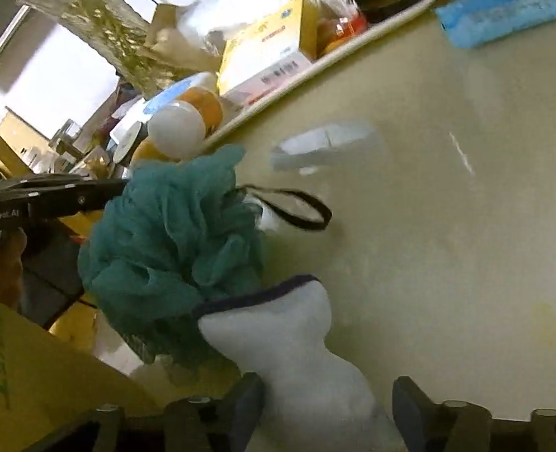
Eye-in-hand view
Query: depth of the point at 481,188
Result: It's 8.0 inches away.
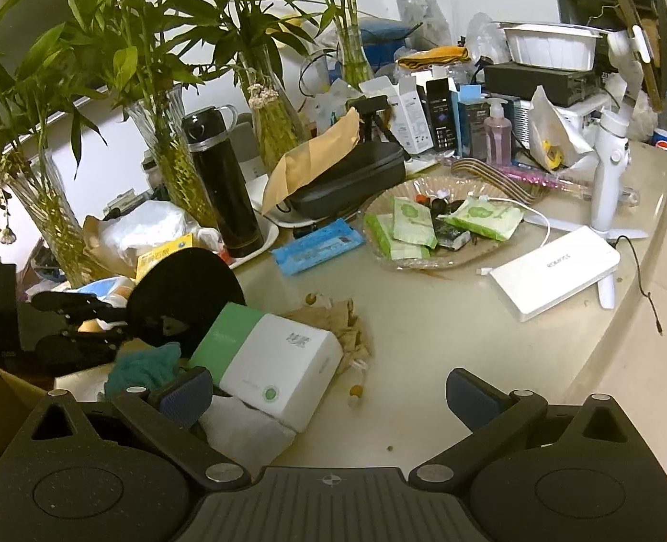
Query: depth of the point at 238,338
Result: It's 13.6 inches away.
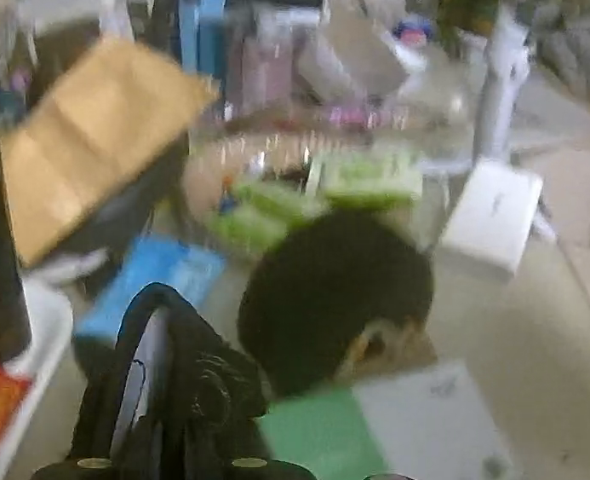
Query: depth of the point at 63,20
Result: It's 25.7 inches away.
